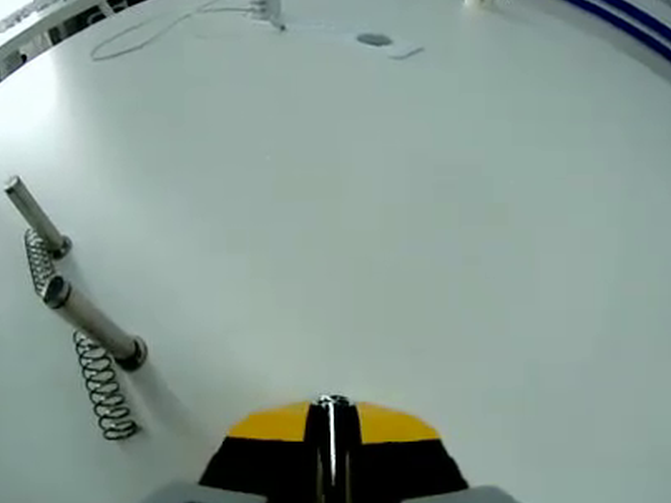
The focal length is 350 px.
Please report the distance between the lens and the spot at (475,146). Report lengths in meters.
0.215 meters, roughly.
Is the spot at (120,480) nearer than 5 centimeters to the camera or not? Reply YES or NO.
NO.
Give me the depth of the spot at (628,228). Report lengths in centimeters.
About 17.6 centimeters.
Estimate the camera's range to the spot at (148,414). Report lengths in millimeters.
It's 116 millimeters away.
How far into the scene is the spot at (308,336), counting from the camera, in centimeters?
Depth: 14.0 centimeters.
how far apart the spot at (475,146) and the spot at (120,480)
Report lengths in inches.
roughly 10.6 inches
